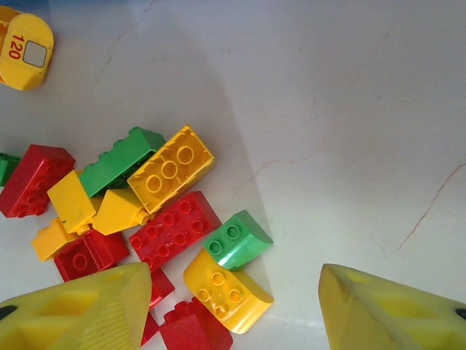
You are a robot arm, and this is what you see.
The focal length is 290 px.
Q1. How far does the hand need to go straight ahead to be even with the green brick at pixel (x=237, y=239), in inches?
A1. 3.0 in

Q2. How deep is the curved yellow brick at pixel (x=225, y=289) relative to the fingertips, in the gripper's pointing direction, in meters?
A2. 0.069 m

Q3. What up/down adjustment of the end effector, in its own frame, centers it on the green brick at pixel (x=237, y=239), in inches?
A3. 1.8 in down

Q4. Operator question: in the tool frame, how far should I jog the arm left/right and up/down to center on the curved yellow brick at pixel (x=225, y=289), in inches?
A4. 0.2 in left / 3.3 in down

